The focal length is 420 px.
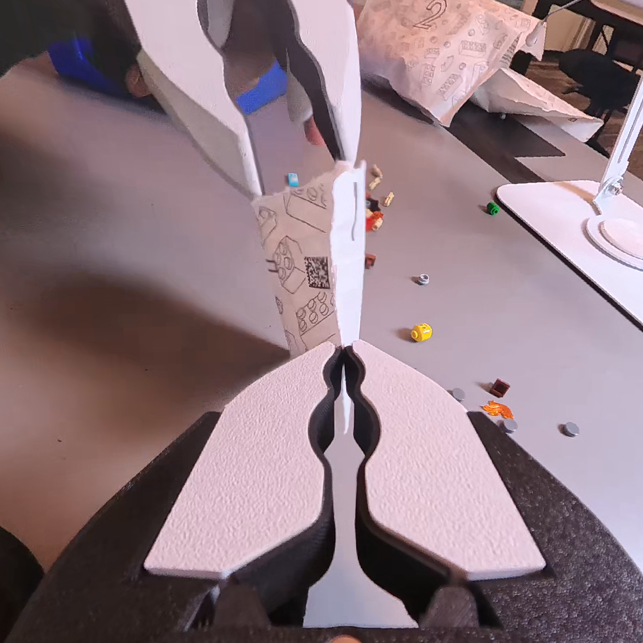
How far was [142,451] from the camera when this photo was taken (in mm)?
178

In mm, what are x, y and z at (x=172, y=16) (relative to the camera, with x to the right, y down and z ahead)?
(-48, -97, 154)

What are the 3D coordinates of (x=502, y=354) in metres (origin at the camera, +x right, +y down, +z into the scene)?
(0.113, 0.023, 0.251)

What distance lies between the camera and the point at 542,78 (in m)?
3.950

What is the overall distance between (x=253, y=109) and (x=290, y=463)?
460 millimetres

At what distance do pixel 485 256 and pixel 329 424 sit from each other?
0.893 ft

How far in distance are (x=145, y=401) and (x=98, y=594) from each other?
147mm

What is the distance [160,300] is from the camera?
247mm

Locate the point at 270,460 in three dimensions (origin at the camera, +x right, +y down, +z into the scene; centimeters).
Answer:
(-1.0, 2.8, 8.1)

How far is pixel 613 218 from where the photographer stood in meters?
0.397

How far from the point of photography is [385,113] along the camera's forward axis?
0.528 m

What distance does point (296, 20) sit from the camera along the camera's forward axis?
6.39 inches

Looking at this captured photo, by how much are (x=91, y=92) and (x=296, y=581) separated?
501 millimetres

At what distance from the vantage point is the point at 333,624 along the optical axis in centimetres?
13.7

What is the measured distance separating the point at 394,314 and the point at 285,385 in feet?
0.559

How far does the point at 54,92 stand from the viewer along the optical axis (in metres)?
0.430

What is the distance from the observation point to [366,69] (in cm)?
57.4

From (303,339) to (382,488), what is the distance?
90mm
